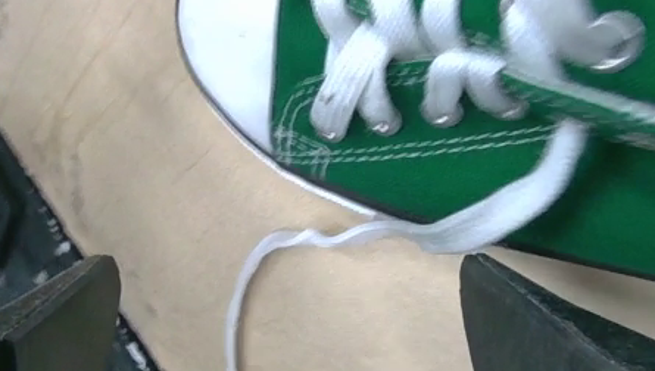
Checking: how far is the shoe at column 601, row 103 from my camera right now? Roughly 12 centimeters from the viewpoint.
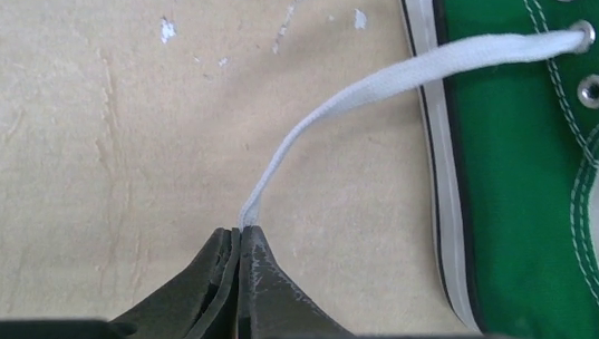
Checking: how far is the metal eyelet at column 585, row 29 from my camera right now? Roughly 14 centimeters from the viewpoint.
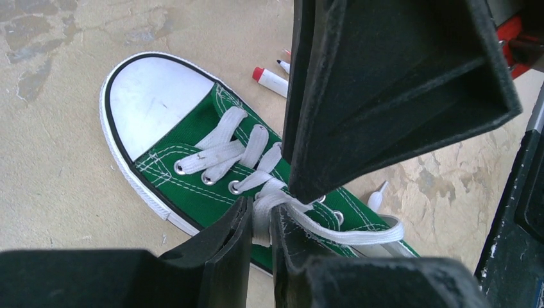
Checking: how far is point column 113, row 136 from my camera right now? Roughly 16 centimeters from the viewpoint.
